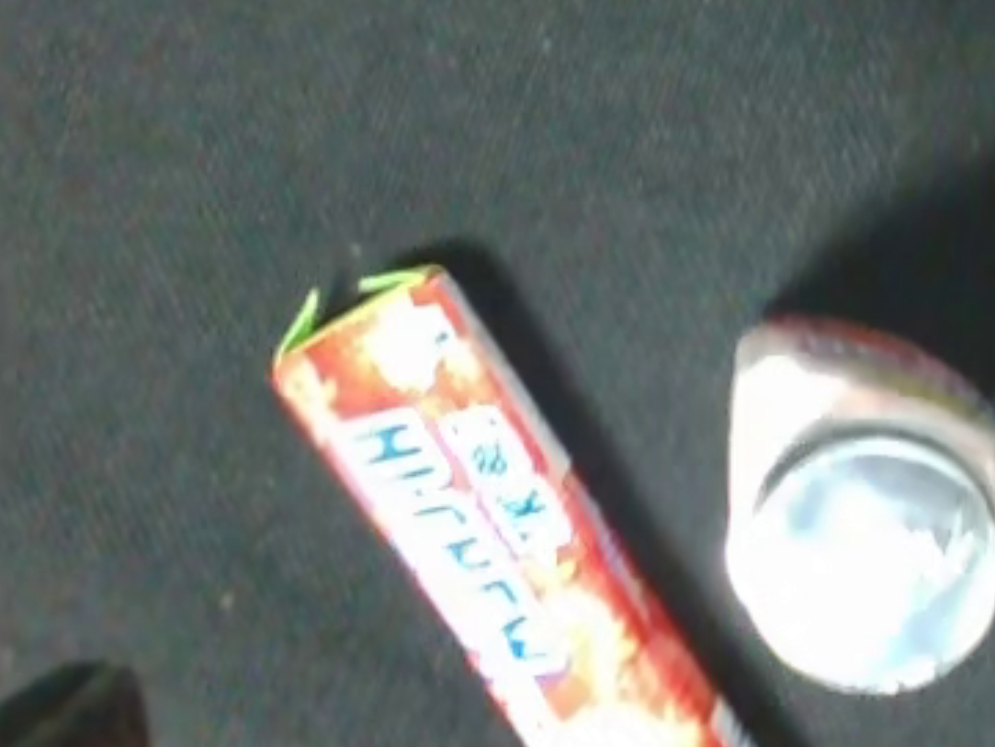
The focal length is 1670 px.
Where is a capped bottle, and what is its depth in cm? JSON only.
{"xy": [866, 533], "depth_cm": 19.6}
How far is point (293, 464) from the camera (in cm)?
28.2
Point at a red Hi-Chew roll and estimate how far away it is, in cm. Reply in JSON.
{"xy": [563, 657], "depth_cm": 26.7}
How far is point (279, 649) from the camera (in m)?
0.287
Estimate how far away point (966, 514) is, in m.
0.196
